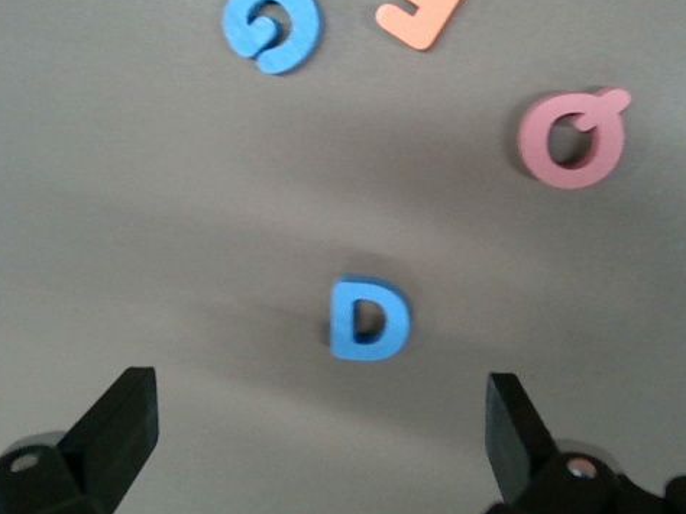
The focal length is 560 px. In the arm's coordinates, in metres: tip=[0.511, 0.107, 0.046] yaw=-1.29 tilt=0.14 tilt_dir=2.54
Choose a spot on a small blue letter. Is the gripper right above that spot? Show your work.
Small blue letter: at (348, 345)
Where the gripper would land: (342, 332)
Offset right in the picture ≈ 0.001 m
Offset up in the picture ≈ -0.006 m
Picture right, in the arm's axes = (cos(yaw), sin(yaw)) = (cos(-1.29), sin(-1.29)) = (0.277, -0.961)
Picture up, in the arm's axes = (-sin(yaw), cos(yaw)) = (0.961, 0.277)
Move = offset right × picture right + offset up × picture up = 0.001 × (0.277, -0.961) + (-0.006) × (0.961, 0.277) = (-0.005, -0.003) m
Goal = tip + move = (0.511, 0.107) + (-0.005, -0.003) = (0.506, 0.104) m
Distance to move = √((-0.005)² + (-0.003)²) = 0.006 m
Lined up (within 0.02 m)? 0.006 < 0.02, so yes
